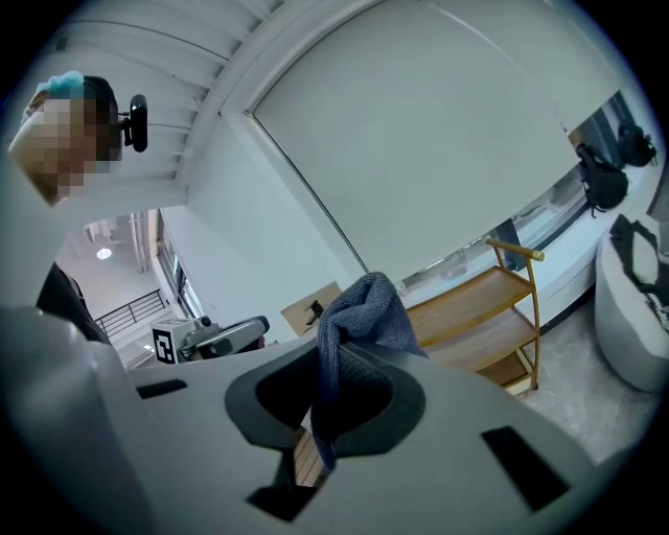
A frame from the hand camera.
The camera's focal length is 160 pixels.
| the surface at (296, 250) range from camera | 978 mm |
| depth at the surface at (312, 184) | 1029 mm |
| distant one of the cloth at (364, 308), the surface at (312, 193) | the surface at (312, 193) |
